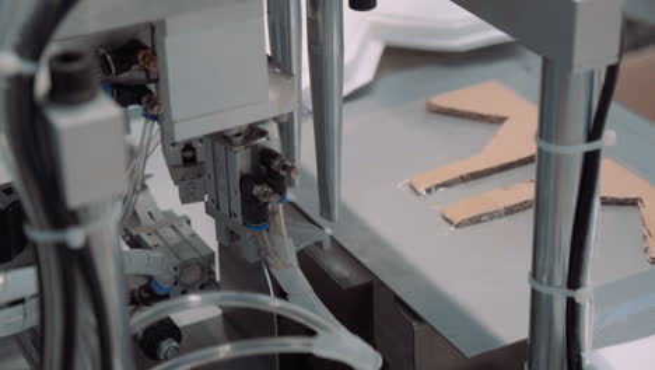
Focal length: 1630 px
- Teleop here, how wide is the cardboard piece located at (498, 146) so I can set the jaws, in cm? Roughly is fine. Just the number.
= 13
